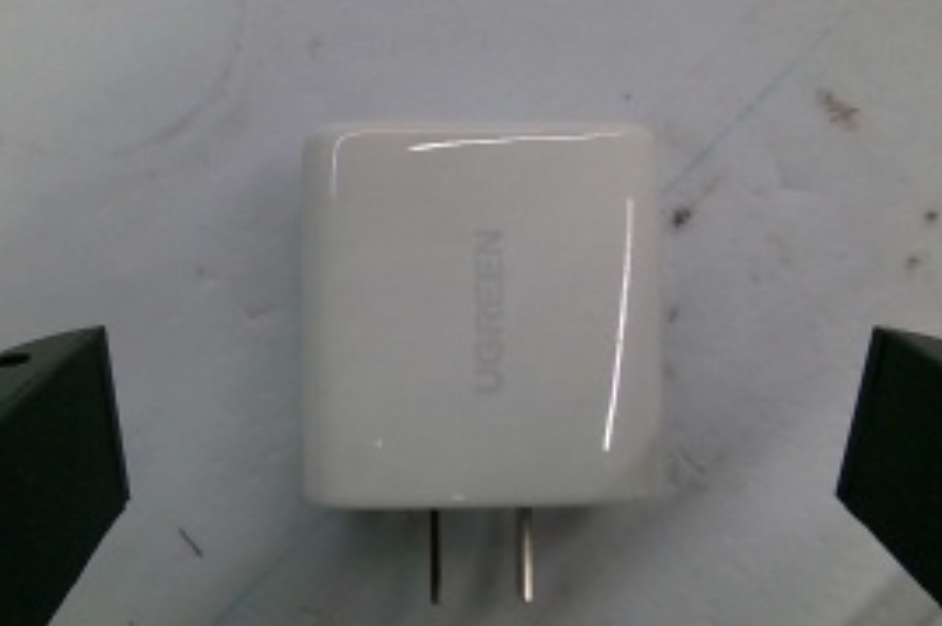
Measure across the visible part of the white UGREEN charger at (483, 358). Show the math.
Actual size ≈ 4.9 cm
Opposite edges: (483, 127), (483, 505)
Size in pixels = 505 − 127 = 378 px
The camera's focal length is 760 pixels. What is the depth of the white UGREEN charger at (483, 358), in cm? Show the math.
Depth = focal length × actual size ÷ size in pixels = 760 × 4.9 ÷ 378 = 9.9 cm
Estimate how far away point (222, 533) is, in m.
0.120
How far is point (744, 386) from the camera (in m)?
0.123
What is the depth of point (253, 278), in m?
0.120
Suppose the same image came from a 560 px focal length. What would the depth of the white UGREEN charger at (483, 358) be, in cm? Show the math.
Depth = focal length × actual size ÷ size in pixels = 560 × 4.9 ÷ 378 = 7.3 cm
